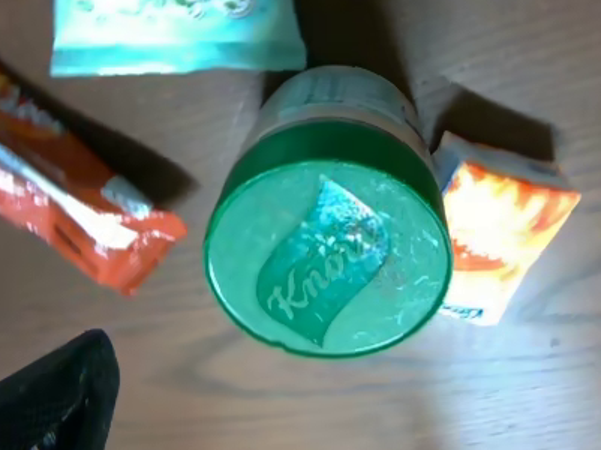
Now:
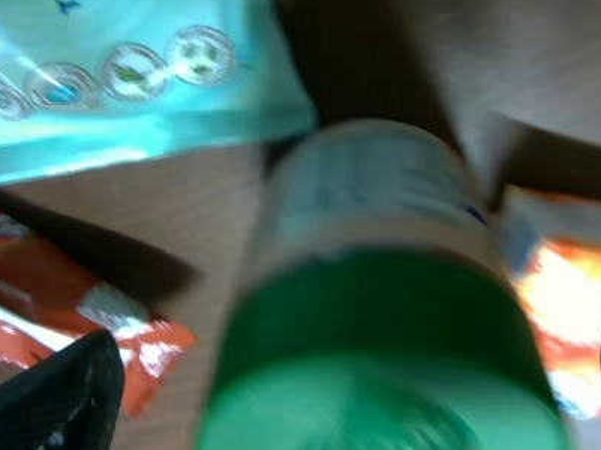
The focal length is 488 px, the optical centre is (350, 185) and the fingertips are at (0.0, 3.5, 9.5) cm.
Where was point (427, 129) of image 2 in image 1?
[389, 79]
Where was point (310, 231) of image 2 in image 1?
[297, 118]
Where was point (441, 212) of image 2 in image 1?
[387, 118]
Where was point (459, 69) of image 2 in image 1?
[416, 38]
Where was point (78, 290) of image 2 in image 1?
[102, 175]
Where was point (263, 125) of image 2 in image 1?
[268, 58]
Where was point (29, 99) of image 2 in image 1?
[104, 11]
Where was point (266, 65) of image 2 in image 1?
[277, 11]
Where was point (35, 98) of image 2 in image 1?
[109, 11]
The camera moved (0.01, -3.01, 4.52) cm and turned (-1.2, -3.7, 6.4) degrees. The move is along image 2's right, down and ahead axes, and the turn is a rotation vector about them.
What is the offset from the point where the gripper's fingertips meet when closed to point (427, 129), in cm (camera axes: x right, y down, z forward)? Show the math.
Match in image 1: (389, 79)
Lens distortion: small
Without the rotation = (389, 79) rotated by (1.2, 3.7, -6.4) degrees = (408, 62)
Shift in y = 62 - 129 = -67 px
Pixels from centre = 62 - 185 = -123 px
Depth = (focal length · move down - pixels from centre · move ahead) / shift = (488 · (-3.01) - (-123) · 4.52) / (-67) = (-1468.88 - (-555.96)) / (-67) = -912.92 / (-67) = 13.6 cm
Right of the camera = (x - centre x) · depth / focal length = (427 - 350) · 13.6 / 488 = 2.1 cm
Down from the camera = (y - centre y) · depth / focal length = (129 - 185) · 13.6 / 488 = -1.6 cm
Offset = (right, down, depth) - fingertips = (2.1, -1.6, 13.6) - (0.0, 3.5, 9.5) = (2.1, -5.1, 4.1) cm
Between the fingers? no
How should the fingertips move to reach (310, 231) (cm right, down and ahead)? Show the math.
Match in image 1: (297, 118)
Lens distortion: small
Without the rotation = (297, 118) rotated by (1.2, 3.7, -6.4) degrees = (321, 113)
Shift in y = 113 - 231 = -118 px
Pixels from centre = 113 - 185 = -72 px
Depth = (focal length · move down - pixels from centre · move ahead) / shift = (488 · (-3.01) - (-72) · 4.52) / (-118) = (-1468.88 - (-325.44)) / (-118) = -1143.44 / (-118) = 9.7 cm
Right of the camera = (x - centre x) · depth / focal length = (310 - 350) · 9.7 / 488 = -0.8 cm
Down from the camera = (y - centre y) · depth / focal length = (231 - 185) · 9.7 / 488 = 0.9 cm
Offset = (right, down, depth) - fingertips = (-0.8, 0.9, 9.7) - (0.0, 3.5, 9.5) = (-0.8, -2.6, 0.2) cm
Between the fingers? no
